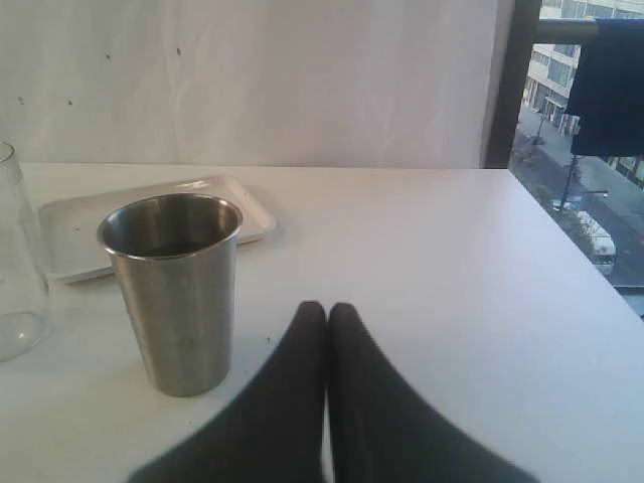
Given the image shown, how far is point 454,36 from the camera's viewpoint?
0.68 metres

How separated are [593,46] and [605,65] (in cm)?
5.3

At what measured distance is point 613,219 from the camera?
223.8cm

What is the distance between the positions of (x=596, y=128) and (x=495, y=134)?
0.35 meters

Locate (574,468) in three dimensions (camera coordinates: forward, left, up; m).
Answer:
(0.310, -0.157, -0.154)

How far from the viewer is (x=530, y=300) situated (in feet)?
1.52

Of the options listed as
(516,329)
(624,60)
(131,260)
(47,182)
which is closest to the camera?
(131,260)

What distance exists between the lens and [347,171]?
740 mm

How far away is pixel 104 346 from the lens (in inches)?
15.84

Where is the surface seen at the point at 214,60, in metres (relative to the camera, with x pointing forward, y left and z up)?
(0.689, 0.146, 0.220)

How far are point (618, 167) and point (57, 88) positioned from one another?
2.23 m

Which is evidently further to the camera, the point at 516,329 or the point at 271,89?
the point at 271,89

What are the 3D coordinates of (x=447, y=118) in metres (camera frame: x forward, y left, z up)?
(0.728, -0.185, 0.149)

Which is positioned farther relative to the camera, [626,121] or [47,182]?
[626,121]

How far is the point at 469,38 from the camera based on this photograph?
2.222 ft

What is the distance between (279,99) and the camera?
714mm

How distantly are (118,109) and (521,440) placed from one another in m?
0.65

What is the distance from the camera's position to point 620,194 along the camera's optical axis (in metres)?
2.23

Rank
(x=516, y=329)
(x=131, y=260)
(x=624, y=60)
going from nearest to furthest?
1. (x=131, y=260)
2. (x=516, y=329)
3. (x=624, y=60)

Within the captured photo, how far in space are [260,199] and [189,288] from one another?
1.152ft

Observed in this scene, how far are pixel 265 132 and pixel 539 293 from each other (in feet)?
1.44

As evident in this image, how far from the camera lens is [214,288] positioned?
319 mm
